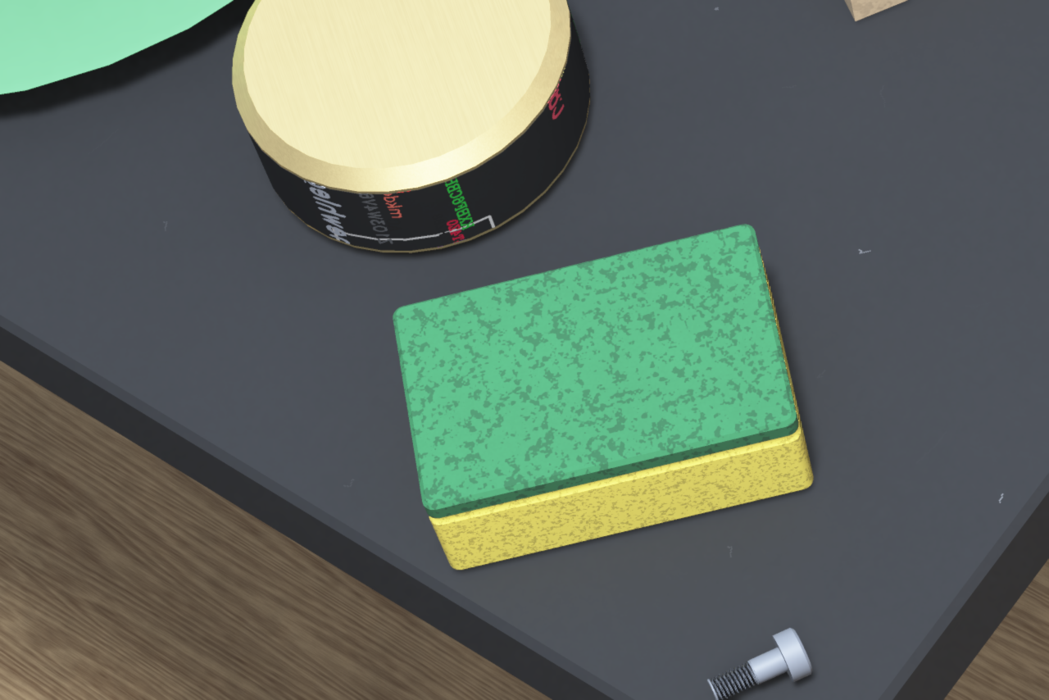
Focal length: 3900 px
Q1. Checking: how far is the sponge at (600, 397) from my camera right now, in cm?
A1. 88.9 centimetres

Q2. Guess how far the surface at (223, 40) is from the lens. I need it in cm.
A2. 100.7 centimetres

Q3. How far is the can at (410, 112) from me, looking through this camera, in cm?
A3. 93.9 centimetres

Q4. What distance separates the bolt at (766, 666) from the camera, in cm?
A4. 87.1 centimetres

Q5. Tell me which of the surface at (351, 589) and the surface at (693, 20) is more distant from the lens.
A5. The surface at (351, 589)

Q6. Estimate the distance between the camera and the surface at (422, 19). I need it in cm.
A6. 95.3 centimetres

